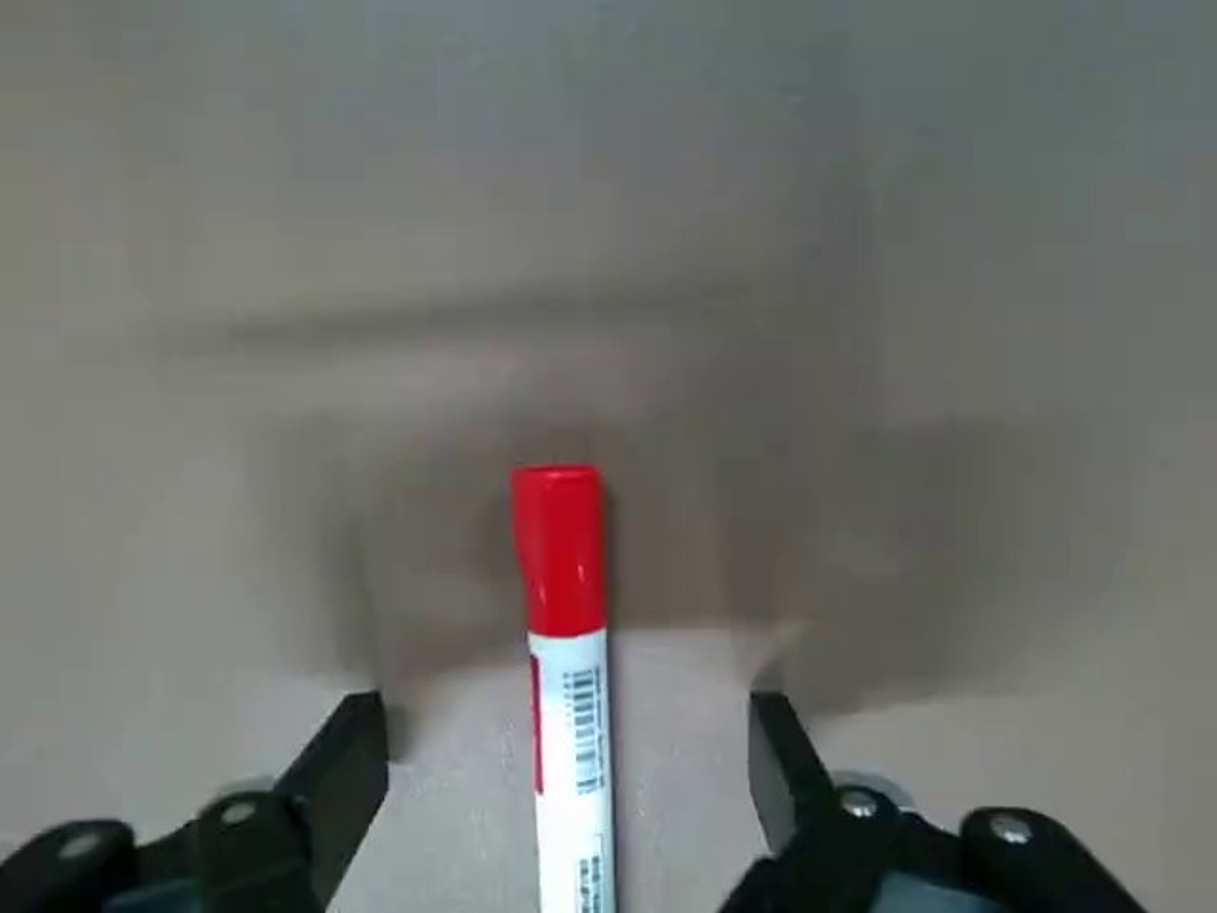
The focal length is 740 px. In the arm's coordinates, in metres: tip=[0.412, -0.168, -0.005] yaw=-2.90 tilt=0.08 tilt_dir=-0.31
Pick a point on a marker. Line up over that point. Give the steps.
Marker: at (560, 628)
Spot straight below the gripper: (570, 717)
Offset right in the picture ≈ 0.001 m
Offset up in the picture ≈ 0.025 m
Picture right, in the arm's axes = (cos(yaw), sin(yaw)) = (cos(-2.90), sin(-2.90)) = (-0.971, -0.239)
Picture up, in the arm's axes = (-sin(yaw), cos(yaw)) = (0.239, -0.971)
Move = offset right · picture right + offset up · picture up = 0.001 · (-0.971, -0.239) + 0.025 · (0.239, -0.971) = (0.005, -0.025) m
Goal = tip + move = (0.412, -0.168) + (0.005, -0.025) = (0.417, -0.193) m
Length of the move = √(0.005² + (-0.025)²) = 0.025 m
Lined up already (within 0.02 m)? 0.025 ≥ 0.02, so no
